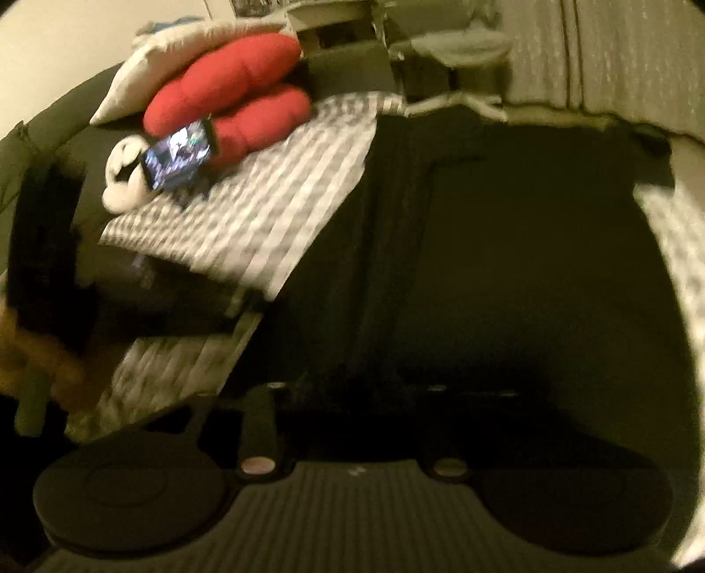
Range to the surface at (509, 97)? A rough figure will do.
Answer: 144 cm
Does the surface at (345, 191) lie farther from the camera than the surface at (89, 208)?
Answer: no
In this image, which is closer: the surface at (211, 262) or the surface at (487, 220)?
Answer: the surface at (487, 220)
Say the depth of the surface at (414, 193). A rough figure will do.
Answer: 32 cm
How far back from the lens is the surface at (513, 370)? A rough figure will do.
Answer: 18 cm
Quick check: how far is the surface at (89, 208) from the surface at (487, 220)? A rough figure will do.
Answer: 83 cm
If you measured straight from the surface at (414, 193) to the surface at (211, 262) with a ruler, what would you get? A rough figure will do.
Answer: 23 cm
